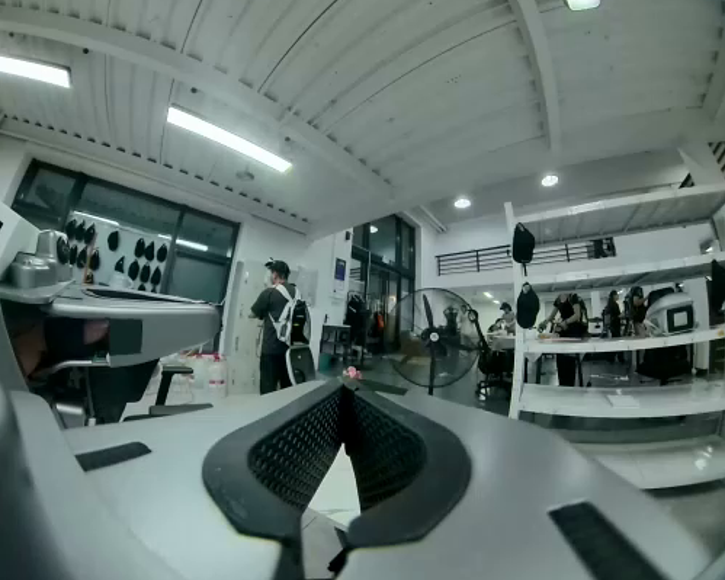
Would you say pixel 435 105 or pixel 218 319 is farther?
pixel 435 105

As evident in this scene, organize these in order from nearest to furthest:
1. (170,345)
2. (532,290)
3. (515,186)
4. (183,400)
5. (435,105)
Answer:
1. (170,345)
2. (532,290)
3. (435,105)
4. (183,400)
5. (515,186)

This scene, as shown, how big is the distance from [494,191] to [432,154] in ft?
15.929

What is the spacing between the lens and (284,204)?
323.8 centimetres

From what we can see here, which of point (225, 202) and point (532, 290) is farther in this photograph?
point (225, 202)

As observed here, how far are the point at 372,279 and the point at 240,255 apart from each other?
136.66 inches

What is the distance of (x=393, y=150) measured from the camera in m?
2.061

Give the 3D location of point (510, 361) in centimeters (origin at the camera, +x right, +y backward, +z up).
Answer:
(181.8, -240.9, -88.9)

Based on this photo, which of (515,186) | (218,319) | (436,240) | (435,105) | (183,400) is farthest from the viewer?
(436,240)

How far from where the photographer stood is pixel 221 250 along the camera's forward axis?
3.056 m

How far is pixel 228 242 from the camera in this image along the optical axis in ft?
10.325

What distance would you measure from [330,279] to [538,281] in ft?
11.720

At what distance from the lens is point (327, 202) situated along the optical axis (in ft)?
10.390

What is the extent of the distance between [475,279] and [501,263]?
3.283 feet

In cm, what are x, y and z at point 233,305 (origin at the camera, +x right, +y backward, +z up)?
(-175.2, -270.0, -24.1)

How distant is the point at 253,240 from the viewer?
125.60 inches

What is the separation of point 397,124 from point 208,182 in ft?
8.937

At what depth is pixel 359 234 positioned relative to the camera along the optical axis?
555.5cm

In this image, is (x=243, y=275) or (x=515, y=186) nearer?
(x=243, y=275)

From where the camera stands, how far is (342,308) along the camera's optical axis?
452.2 centimetres

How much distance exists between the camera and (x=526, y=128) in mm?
1500

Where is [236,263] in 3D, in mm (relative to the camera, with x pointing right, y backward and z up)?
(-1913, -2995, 378)

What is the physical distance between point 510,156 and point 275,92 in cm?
230.3
